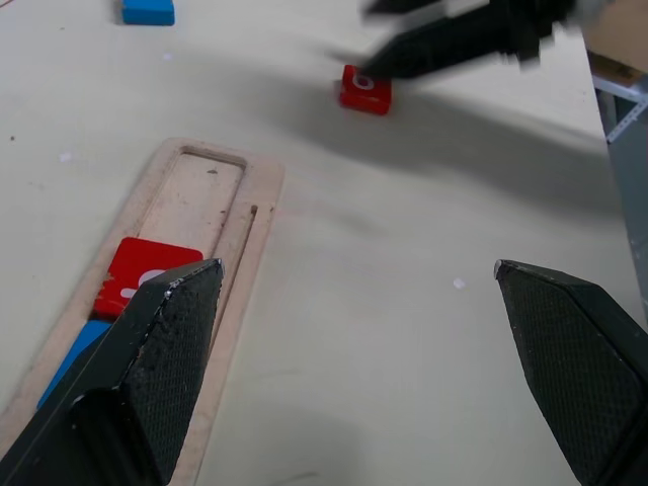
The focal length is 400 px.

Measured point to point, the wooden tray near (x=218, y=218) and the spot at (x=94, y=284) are 2.2 inches apart.
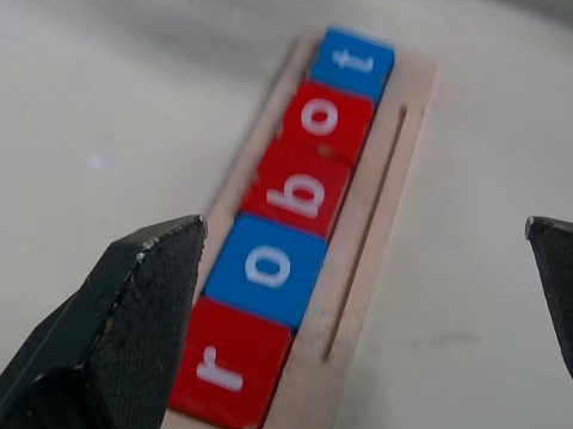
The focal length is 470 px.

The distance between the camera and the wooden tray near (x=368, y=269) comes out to 6.2 inches.
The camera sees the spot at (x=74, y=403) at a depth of 2.4 inches.
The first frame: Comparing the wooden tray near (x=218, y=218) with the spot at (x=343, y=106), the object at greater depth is the spot at (x=343, y=106).
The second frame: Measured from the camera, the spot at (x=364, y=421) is 5.3 inches away.
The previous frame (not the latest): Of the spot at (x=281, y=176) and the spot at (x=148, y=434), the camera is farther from the spot at (x=281, y=176).
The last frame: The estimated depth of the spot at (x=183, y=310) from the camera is 3.6 inches.
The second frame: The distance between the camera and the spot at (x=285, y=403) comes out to 5.3 inches.
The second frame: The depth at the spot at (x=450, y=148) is 7.2 inches.
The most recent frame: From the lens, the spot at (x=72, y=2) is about 8.4 inches away.
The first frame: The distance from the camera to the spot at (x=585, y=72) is 12.5 inches.
